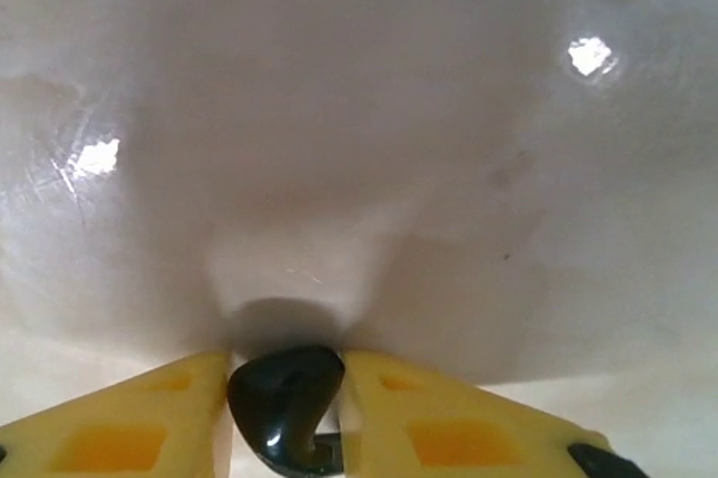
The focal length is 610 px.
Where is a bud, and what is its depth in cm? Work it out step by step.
Location: (285, 407)
Endpoints: (286, 350), (286, 475)
Span in pixels = 475 − 350 = 125 px
Real span ≈ 1.8 cm
Depth = focal length × real span ÷ span in pixels = 610 × 1.8 ÷ 125 = 8.8 cm
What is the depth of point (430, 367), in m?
0.089
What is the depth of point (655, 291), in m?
0.075
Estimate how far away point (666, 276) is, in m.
0.074
